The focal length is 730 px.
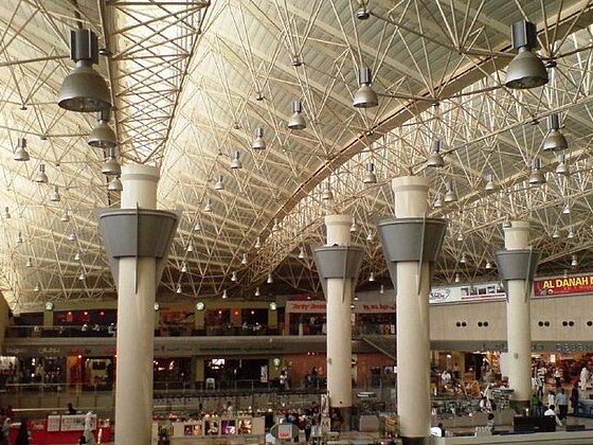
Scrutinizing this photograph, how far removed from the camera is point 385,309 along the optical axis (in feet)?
238

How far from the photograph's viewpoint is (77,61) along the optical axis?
8942 mm

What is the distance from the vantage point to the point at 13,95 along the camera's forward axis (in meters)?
29.9

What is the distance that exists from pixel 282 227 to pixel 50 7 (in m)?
34.0

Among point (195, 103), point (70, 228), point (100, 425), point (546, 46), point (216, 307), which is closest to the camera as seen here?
point (546, 46)

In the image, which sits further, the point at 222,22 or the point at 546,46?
the point at 222,22

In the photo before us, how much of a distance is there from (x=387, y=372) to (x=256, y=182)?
13667 millimetres

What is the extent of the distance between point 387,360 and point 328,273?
107ft

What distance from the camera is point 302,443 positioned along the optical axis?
23.5 meters

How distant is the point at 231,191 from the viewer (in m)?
43.4

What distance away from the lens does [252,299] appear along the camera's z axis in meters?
77.1

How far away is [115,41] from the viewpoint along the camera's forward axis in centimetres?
2256

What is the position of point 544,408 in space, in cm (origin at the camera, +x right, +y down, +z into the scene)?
(1074, 803, 3136)

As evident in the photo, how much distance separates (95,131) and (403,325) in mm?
11801

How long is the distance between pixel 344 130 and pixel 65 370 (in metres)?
35.1

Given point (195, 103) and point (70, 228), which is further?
point (70, 228)

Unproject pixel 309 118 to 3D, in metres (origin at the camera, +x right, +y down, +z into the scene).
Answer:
(0.50, -3.94, 27.51)

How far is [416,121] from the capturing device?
28.0 meters

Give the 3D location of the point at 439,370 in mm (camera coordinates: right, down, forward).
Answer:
(12402, 12767, 62783)

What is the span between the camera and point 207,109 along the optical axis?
31.2 meters

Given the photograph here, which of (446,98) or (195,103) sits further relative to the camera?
(195,103)

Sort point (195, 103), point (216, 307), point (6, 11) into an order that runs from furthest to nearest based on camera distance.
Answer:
point (216, 307), point (195, 103), point (6, 11)

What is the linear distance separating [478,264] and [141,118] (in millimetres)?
41280
